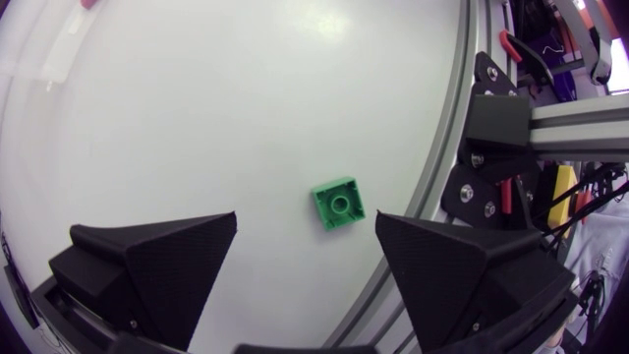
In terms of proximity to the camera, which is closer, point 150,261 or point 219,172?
point 150,261

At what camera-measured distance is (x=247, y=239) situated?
173 millimetres

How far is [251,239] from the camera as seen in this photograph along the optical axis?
0.173m

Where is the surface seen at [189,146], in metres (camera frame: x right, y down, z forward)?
(-0.097, -0.012, 0.168)

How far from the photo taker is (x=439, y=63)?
7.29 inches

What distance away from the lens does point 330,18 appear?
0.174 m

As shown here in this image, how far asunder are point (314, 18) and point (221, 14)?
0.087 meters

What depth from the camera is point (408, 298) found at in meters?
0.071

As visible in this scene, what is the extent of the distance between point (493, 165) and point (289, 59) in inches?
7.30

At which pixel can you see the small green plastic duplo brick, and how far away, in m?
[338,205], 0.169 m

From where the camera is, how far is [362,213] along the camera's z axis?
16.3 centimetres

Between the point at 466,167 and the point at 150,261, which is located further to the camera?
the point at 466,167

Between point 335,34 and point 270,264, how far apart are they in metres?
0.208

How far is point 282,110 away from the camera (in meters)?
0.173

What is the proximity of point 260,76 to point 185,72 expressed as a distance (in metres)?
0.070

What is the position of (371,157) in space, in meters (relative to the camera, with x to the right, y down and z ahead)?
(0.055, -0.002, 0.180)

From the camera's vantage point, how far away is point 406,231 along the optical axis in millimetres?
78

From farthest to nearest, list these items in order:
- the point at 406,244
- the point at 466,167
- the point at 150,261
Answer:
the point at 466,167 > the point at 406,244 > the point at 150,261
